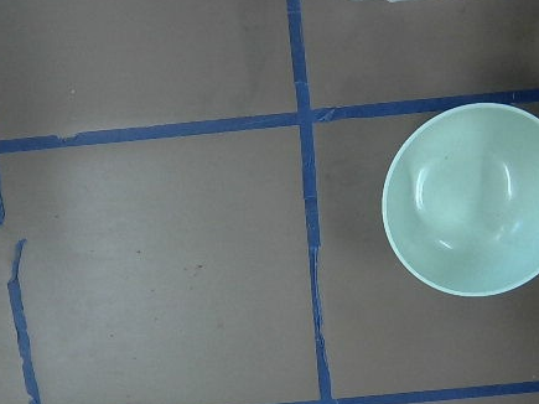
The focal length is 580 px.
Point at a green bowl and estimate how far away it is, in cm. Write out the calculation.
Location: (478, 201)
Endpoints: (479, 104), (479, 295)
Size in pixels = 295 - 104 = 191 px
Real size ~ 13.6 cm
Distance from the camera = focal length * real size / size in pixels = 580 * 13.6 / 191 = 41.3 cm
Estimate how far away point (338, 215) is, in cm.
45.6
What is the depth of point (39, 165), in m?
0.449
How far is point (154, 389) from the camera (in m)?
0.485
